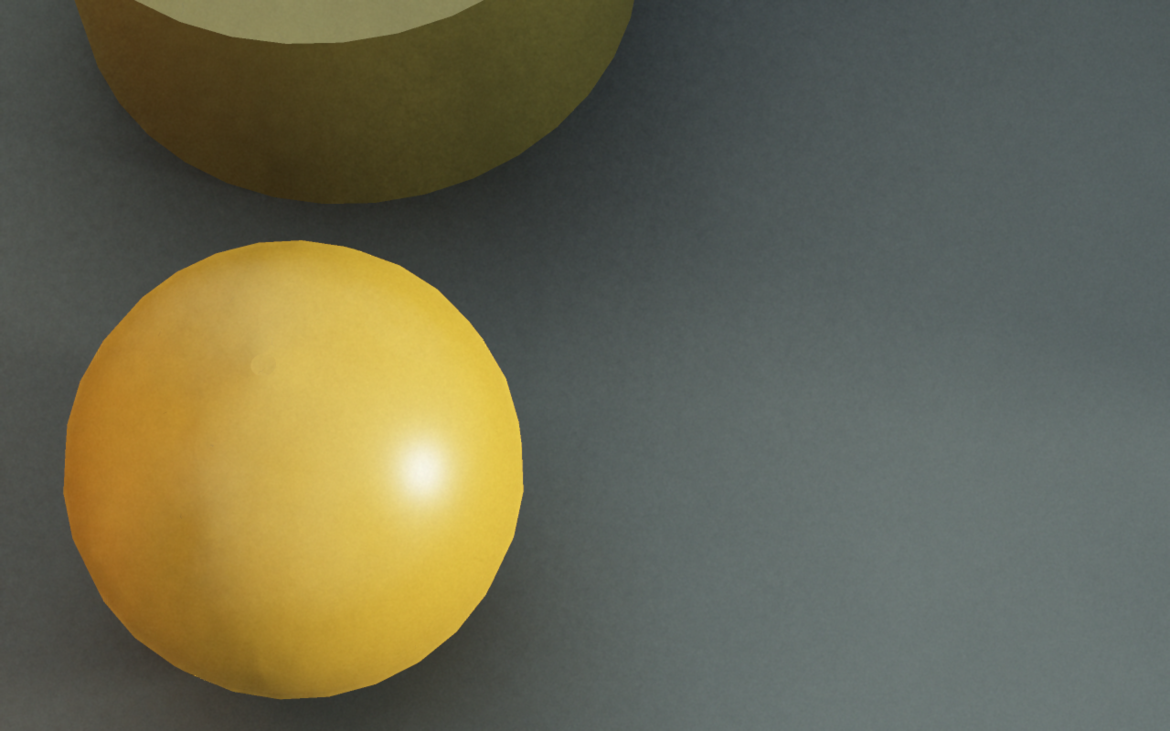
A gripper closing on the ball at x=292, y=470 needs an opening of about 0.065 m.
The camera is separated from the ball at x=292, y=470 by 0.359 m.
